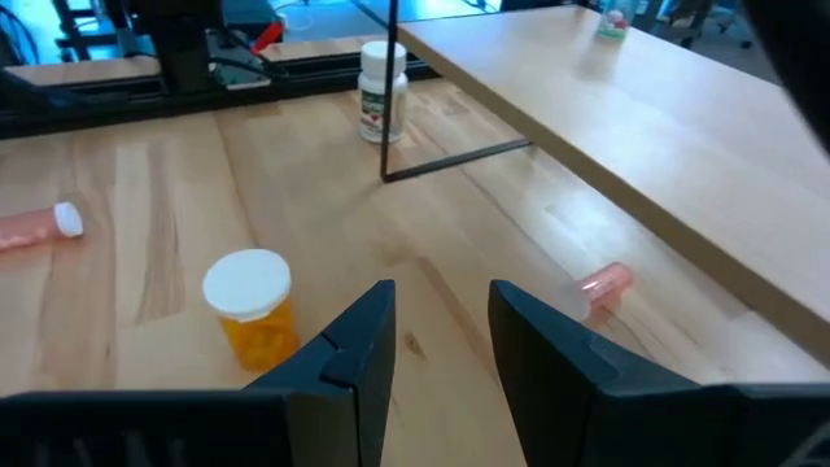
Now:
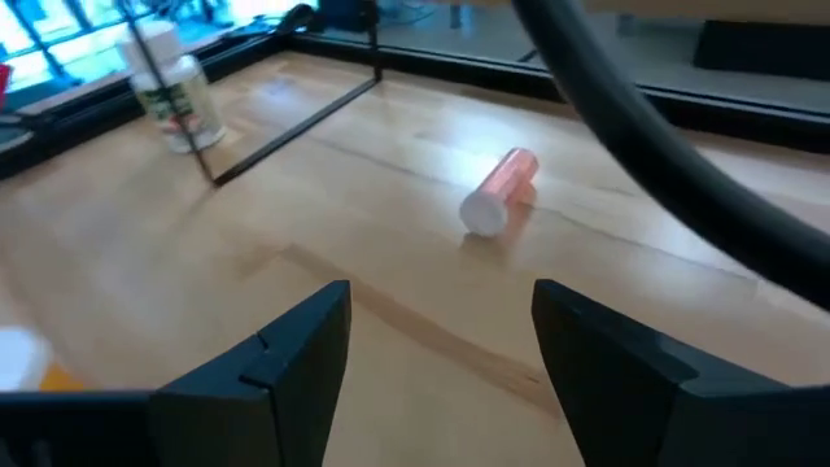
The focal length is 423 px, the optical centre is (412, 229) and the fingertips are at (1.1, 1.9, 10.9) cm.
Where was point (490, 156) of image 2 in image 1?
[597, 254]
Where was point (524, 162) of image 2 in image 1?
[621, 278]
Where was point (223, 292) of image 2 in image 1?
[370, 272]
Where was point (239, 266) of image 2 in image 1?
[385, 257]
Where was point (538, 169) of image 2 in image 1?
[630, 287]
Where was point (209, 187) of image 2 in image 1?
[380, 180]
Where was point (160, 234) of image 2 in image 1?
[337, 204]
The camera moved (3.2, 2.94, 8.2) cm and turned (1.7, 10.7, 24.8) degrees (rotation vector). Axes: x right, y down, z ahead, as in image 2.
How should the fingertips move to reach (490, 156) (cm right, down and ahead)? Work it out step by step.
In image 1: (597, 254)
Lens distortion: small
With the camera's turn undone = (597, 254) rotated by (-1.7, -10.7, -24.8) degrees = (508, 205)
Disparity in y = 205 - 156 = 49 px
Pixels from centre = 205 - 229 = -24 px
Depth = (focal length * move down - pixels from centre * move ahead) / disparity = (423 * 2.94 - (-24) * 8.2) / 49 = (1243.62 - (-196.8)) / 49 = 1440.42 / 49 = 29.4 cm
Right of the camera = (x - centre x) * depth / focal length = (490 - 412) * 29.4 / 423 = 5.4 cm
Down from the camera = (y - centre y) * depth / focal length = (156 - 229) * 29.4 / 423 = -5.1 cm
From the fingertips = (right, down, depth) - fingertips = (5.4, -5.1, 29.4) - (1.1, 1.9, 10.9) = (4.3, -7.0, 18.5) cm
Between the fingers? no
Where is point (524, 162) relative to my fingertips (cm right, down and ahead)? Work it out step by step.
In image 1: (621, 278)
Lens distortion: small
With the camera's turn undone = (621, 278) rotated by (-1.7, -10.7, -24.8) degrees = (536, 217)
Disparity in y = 217 - 162 = 55 px
Pixels from centre = 217 - 229 = -12 px
Depth = (focal length * move down - pixels from centre * move ahead) / disparity = (423 * 2.94 - (-12) * 8.2) / 55 = (1243.62 - (-98.4)) / 55 = 1342.02 / 55 = 24.4 cm
Right of the camera = (x - centre x) * depth / focal length = (524 - 412) * 24.4 / 423 = 6.5 cm
Down from the camera = (y - centre y) * depth / focal length = (162 - 229) * 24.4 / 423 = -3.9 cm
From the fingertips = (right, down, depth) - fingertips = (6.5, -3.9, 24.4) - (1.1, 1.9, 10.9) = (5.4, -5.8, 13.5) cm
Between the fingers? no
